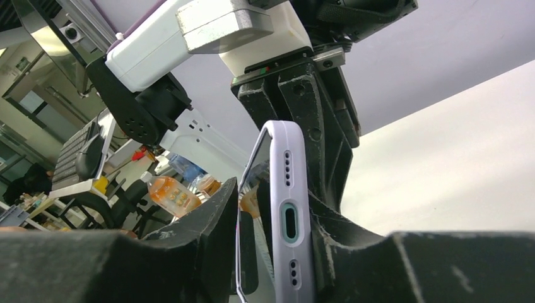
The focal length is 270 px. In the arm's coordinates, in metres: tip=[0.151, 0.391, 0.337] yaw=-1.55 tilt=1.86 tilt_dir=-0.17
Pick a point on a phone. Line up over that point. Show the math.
Phone: at (276, 203)
Going straight down, the gripper lands: below the image
Gap right in the image ≈ 0.020 m
Gap up in the image ≈ -0.049 m (measured in the arm's xy plane; from this camera angle, the point appears above the landing spot)
Image right, in the arm's axes = (cos(yaw), sin(yaw)) = (cos(-1.55), sin(-1.55)) = (0.021, -1.000)
Image up, in the arm's axes = (-sin(yaw), cos(yaw)) = (1.000, 0.021)
Move = gap right * image right + gap up * image up = 0.020 * (0.021, -1.000) + (-0.049) * (1.000, 0.021) = (-0.049, -0.021) m
Goal = tip + move = (0.151, 0.391) + (-0.049, -0.021) = (0.102, 0.370) m
Distance to move = sqrt((-0.049)^2 + (-0.021)^2) = 0.053 m
Lined up to begin with (within 0.02 m)? 0.053 >= 0.02, so no
